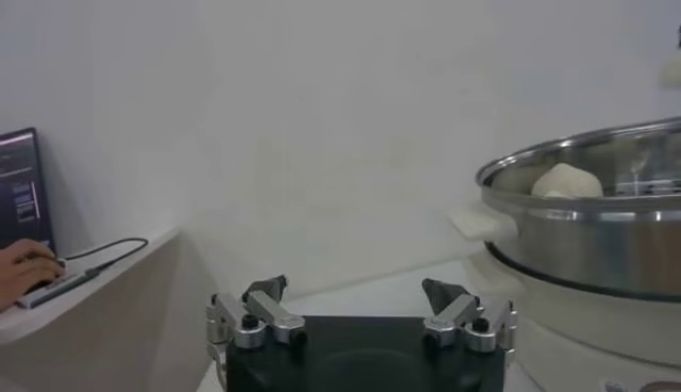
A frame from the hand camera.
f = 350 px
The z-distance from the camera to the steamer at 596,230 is 9 inches.
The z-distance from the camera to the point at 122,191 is 27 inches.
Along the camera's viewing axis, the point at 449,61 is 24 inches out.
